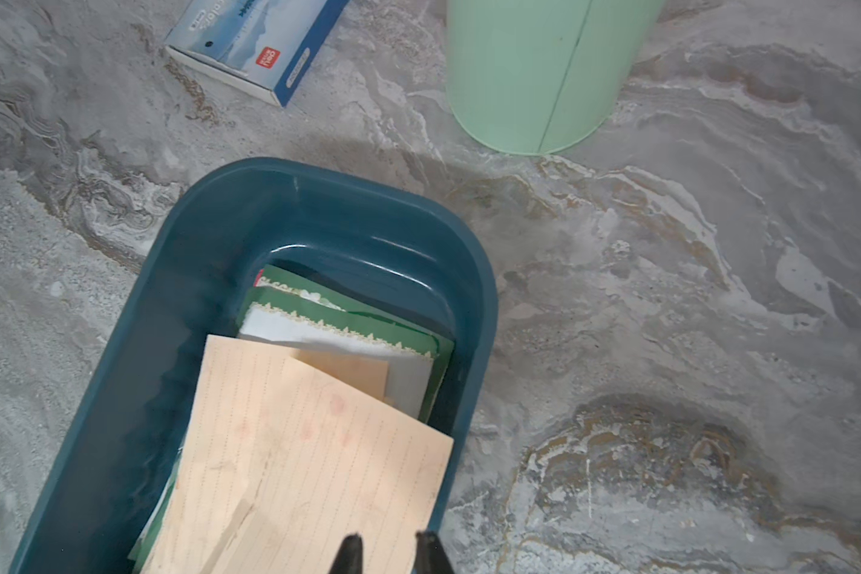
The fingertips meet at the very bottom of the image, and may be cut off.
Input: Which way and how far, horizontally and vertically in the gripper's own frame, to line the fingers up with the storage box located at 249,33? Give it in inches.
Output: left by 4.1, up by 5.2
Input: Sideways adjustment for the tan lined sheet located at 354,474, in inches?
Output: left by 0.8
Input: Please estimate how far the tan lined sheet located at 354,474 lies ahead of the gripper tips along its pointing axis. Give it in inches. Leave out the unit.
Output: 3.0
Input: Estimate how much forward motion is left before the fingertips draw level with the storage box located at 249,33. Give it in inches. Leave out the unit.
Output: 10.9
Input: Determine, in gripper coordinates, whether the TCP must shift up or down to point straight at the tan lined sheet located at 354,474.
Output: down
